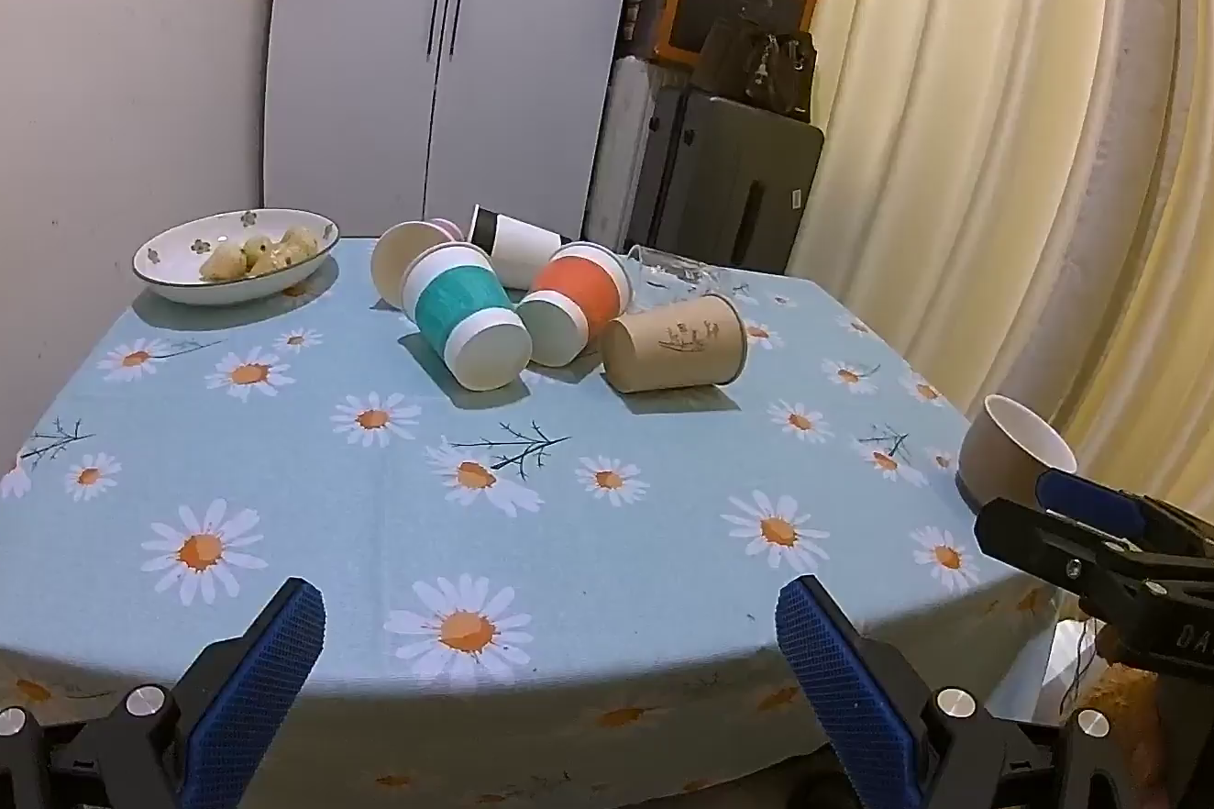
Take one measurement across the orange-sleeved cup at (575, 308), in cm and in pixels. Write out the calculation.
Real span ≈ 6.5 cm
Endpoints: (539, 272), (600, 333)
Apparent span = √((600 − 539)² + (333 − 272)²) = 86 px
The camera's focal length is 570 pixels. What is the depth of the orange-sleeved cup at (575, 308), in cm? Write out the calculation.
Distance = focal length × real span ÷ apparent span = 570 × 6.5 ÷ 86 = 43.1 cm
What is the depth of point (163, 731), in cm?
5.7
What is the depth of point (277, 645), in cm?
8.4
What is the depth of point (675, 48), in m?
1.20
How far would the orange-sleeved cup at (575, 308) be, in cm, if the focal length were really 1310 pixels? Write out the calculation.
Distance = focal length × real span ÷ apparent span = 1310 × 6.5 ÷ 86 = 99.0 cm
